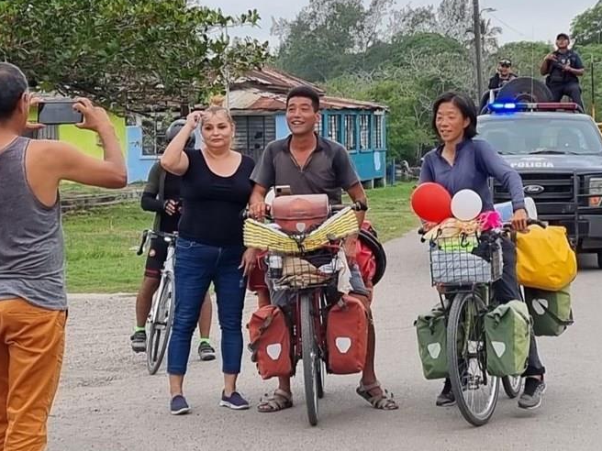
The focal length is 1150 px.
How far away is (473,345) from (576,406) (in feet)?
2.78

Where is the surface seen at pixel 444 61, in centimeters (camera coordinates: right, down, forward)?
(763, -871, 6131)

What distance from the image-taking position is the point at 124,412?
752 centimetres

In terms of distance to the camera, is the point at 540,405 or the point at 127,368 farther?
the point at 127,368

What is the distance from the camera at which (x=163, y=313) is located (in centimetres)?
898

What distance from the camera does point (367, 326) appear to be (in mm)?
7171

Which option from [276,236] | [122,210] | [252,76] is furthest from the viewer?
[252,76]

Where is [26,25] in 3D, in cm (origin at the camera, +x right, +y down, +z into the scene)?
(-458, -334, 1919)

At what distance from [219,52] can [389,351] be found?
14.3m

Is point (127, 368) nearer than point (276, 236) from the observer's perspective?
No

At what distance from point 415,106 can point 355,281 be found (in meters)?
45.3

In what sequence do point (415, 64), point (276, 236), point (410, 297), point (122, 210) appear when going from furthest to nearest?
point (415, 64)
point (122, 210)
point (410, 297)
point (276, 236)

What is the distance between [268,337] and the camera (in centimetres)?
702

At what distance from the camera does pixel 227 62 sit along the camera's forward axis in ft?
75.7

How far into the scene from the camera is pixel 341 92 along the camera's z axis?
55473mm

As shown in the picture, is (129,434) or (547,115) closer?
(129,434)

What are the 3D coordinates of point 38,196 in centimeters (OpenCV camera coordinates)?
(-118, -13, 516)

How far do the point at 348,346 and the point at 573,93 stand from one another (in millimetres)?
13743

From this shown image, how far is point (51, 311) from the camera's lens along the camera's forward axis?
523 centimetres

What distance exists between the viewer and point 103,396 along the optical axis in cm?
811

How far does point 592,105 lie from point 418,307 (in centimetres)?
3882

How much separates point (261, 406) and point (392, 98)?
43.9 meters

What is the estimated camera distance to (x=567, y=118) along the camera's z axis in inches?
611
